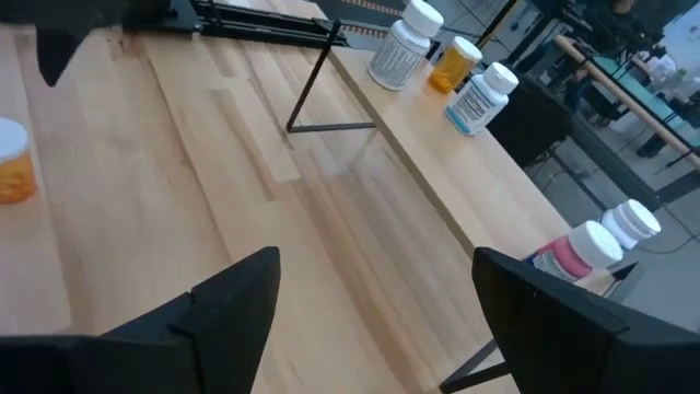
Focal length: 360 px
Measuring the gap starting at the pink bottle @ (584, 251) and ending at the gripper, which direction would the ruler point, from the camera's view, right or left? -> Left.
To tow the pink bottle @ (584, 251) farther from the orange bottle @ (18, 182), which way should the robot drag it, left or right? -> Right.
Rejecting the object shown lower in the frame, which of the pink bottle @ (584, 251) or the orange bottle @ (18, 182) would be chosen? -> The orange bottle.
